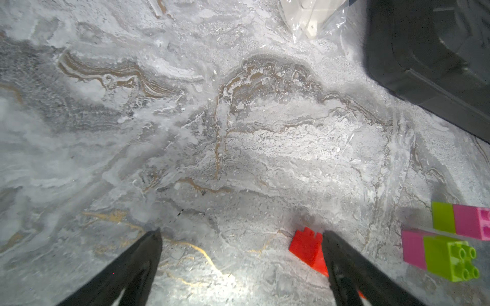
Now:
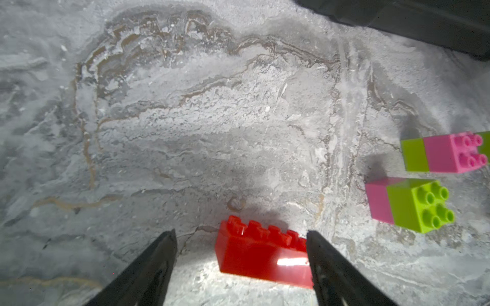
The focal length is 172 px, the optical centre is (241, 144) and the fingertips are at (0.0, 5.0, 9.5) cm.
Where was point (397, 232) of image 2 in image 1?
[422, 279]
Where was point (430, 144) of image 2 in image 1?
[458, 210]
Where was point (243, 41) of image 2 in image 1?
[328, 95]
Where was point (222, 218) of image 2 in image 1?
[296, 227]
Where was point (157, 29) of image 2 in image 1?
[274, 72]
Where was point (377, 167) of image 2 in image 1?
[411, 218]
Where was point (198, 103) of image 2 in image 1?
[293, 133]
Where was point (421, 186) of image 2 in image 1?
[455, 242]
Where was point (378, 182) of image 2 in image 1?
[413, 231]
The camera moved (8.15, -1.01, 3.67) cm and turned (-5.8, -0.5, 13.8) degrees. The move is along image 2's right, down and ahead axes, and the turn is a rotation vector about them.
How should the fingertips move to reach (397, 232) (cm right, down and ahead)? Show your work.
In image 1: (422, 279)
Lens distortion: small
Corrected for the turn = (422, 279) rotated by (5.8, 0.5, -13.8) degrees = (438, 211)
Shift in x = 438 − 397 = 41 px
Pixels from centre = 438 − 241 = 197 px
Depth = (focal length × move right − pixels from centre × move ahead) / shift = (172 × 8.15 − 197 × 3.67) / 41 = (1401.8 − 722.99) / 41 = 678.81 / 41 = 16.6 cm
Right of the camera ≈ 15.1 cm
Down from the camera ≈ 7.9 cm
From the fingertips = (right, down, depth) − fingertips = (15.1, 7.9, 16.6) − (0.0, 5.0, 9.5) = (15.1, 2.9, 7.1) cm
Between the fingers? no
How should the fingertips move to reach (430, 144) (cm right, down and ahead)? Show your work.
In image 1: (458, 210)
Lens distortion: small
Corrected for the turn = (458, 210) rotated by (5.8, 0.5, -13.8) degrees = (465, 139)
Shift in x = 465 − 430 = 35 px
Pixels from centre = 465 − 241 = 224 px
Depth = (focal length × move right − pixels from centre × move ahead) / shift = (172 × 8.15 − 224 × 3.67) / 35 = (1401.8 − 822.08) / 35 = 579.72 / 35 = 16.6 cm
Right of the camera = (x − centre x) × depth / focal length = (430 − 241) × 16.6 / 172 = 18.2 cm
Down from the camera = (y − centre y) × depth / focal length = (144 − 144) × 16.6 / 172 = 0.0 cm
From the fingertips = (right, down, depth) − fingertips = (18.2, 0.0, 16.6) − (0.0, 5.0, 9.5) = (18.2, -5.0, 7.1) cm
Between the fingers? no
